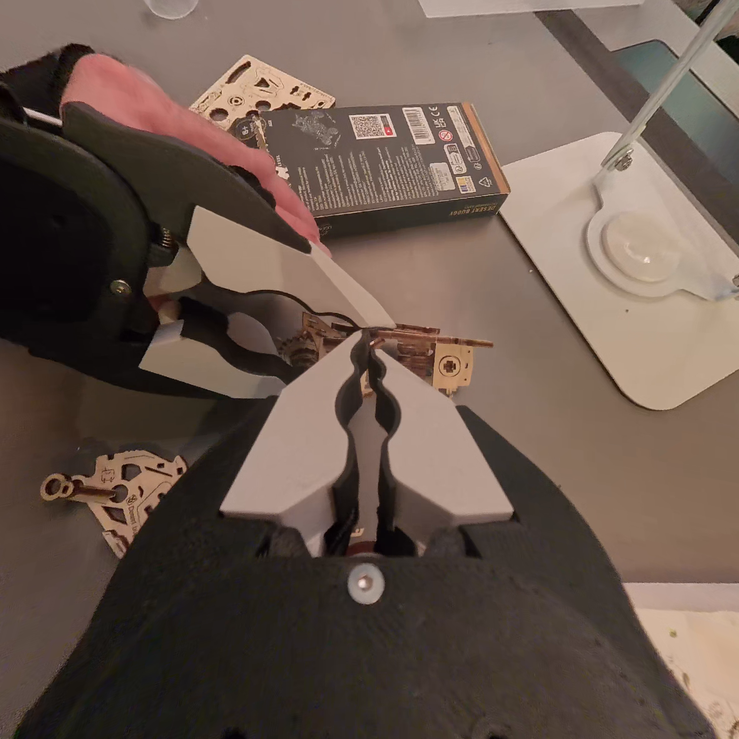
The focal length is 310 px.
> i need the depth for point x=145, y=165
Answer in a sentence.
It's roughly 91 mm from the lens.
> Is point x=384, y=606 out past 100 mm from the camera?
no
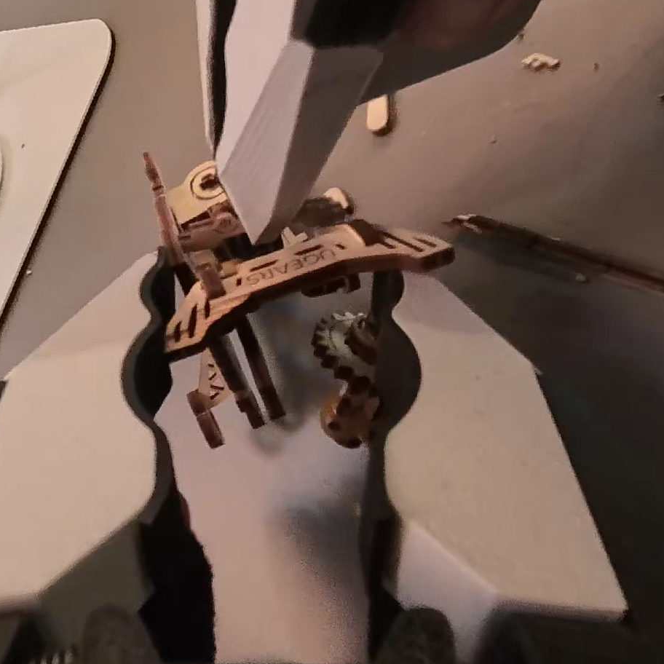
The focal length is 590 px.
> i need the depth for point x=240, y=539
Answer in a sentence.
It's roughly 170 mm from the lens.
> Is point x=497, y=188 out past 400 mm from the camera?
no
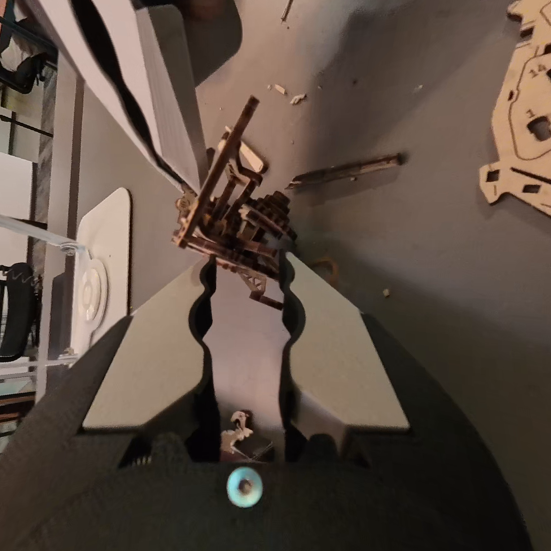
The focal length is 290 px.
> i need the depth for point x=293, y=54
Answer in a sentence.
It's roughly 174 mm from the lens.
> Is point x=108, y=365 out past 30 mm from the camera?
yes
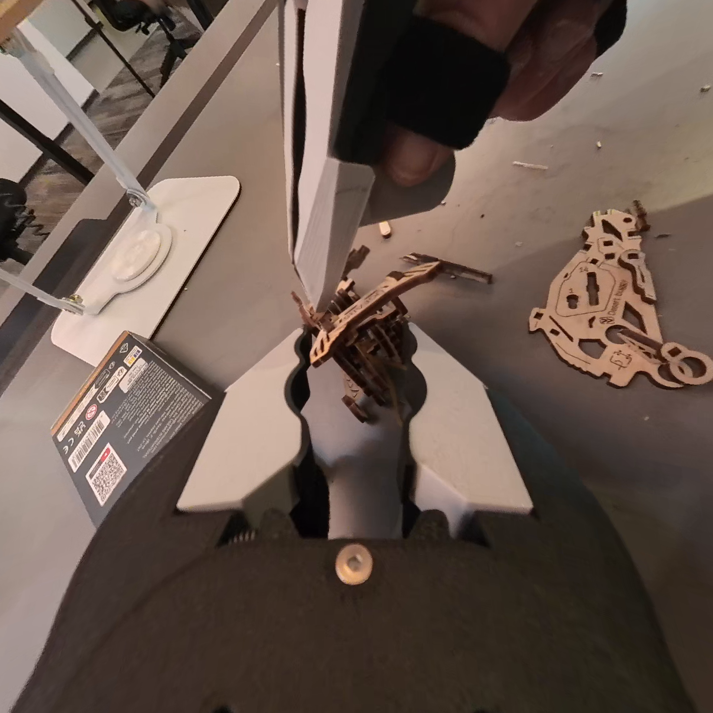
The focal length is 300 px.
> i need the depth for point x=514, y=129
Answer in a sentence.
It's roughly 205 mm from the lens.
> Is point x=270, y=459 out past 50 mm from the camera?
yes
